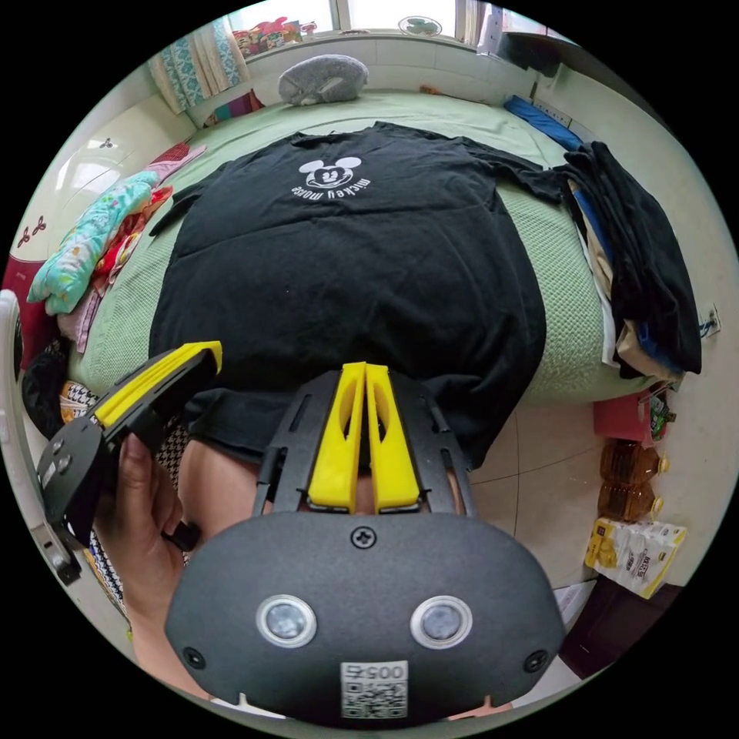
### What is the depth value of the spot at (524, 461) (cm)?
55 cm.

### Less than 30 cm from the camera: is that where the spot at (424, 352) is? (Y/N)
Y

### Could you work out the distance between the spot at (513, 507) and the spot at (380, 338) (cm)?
Close to 72 cm.

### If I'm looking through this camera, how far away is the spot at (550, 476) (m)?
0.53 m from the camera.

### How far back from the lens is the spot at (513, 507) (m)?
Somewhere near 0.52 m.

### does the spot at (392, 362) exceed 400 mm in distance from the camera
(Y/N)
N

